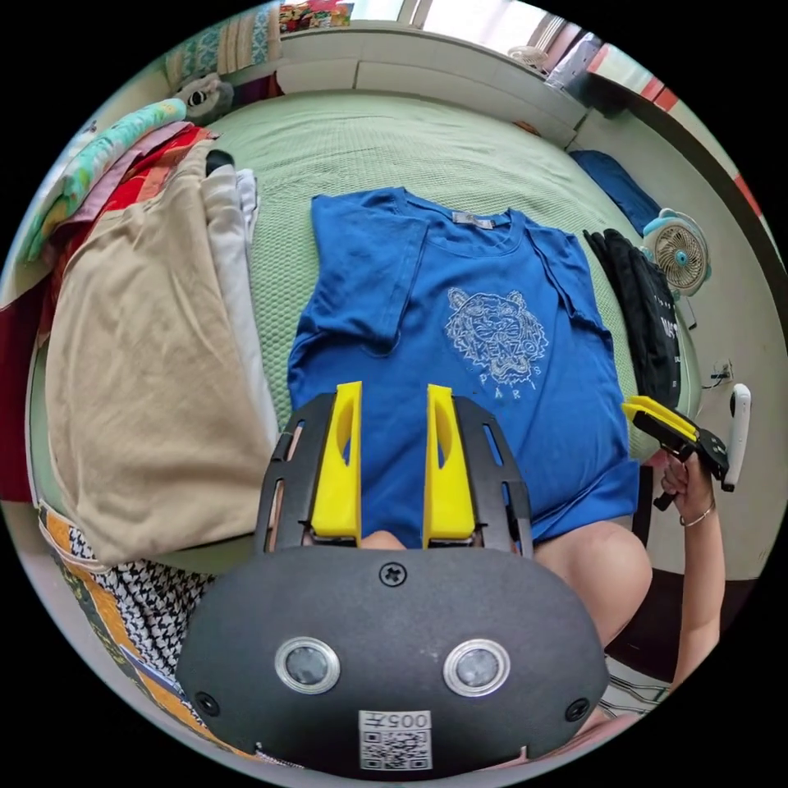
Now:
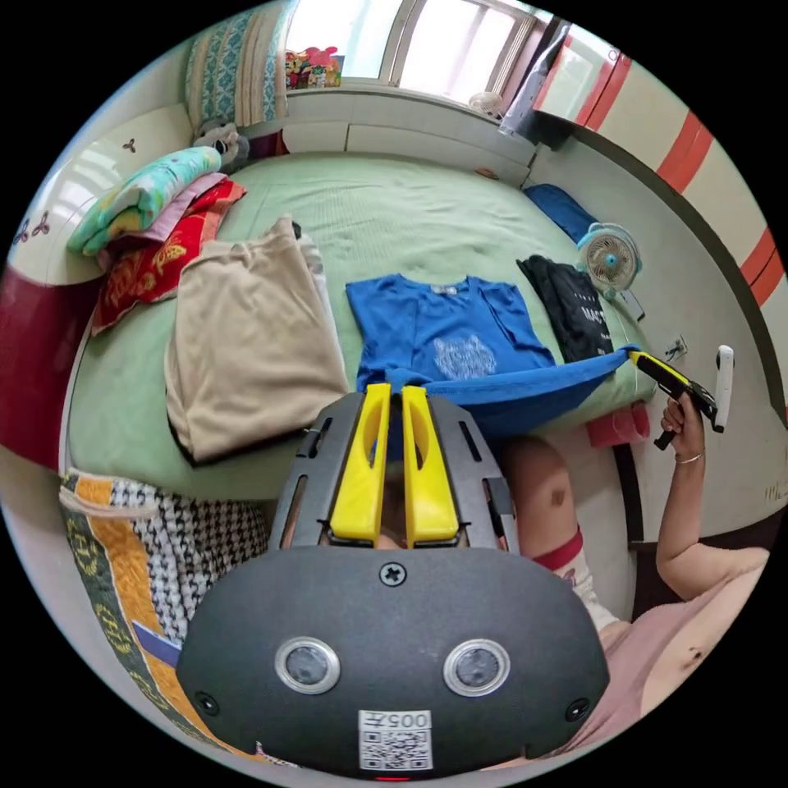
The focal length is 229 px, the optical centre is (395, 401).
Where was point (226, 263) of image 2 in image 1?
[105, 246]
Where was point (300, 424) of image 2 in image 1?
[205, 542]
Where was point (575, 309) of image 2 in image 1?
[658, 320]
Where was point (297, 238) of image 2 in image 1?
[208, 174]
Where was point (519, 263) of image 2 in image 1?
[588, 235]
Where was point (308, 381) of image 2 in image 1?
[202, 471]
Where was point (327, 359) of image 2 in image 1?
[229, 429]
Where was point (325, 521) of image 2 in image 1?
on the gripper
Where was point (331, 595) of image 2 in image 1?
on the gripper
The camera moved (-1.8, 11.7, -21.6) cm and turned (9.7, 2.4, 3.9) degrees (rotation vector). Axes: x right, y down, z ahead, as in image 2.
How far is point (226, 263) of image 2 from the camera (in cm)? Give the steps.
Match in image 1: (105, 246)
Lens distortion: too large to triangulate
Depth ≈ 29.9 cm
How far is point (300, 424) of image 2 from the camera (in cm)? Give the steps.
Match in image 1: (205, 542)
Lens distortion: too large to triangulate
Depth ≈ 31.9 cm
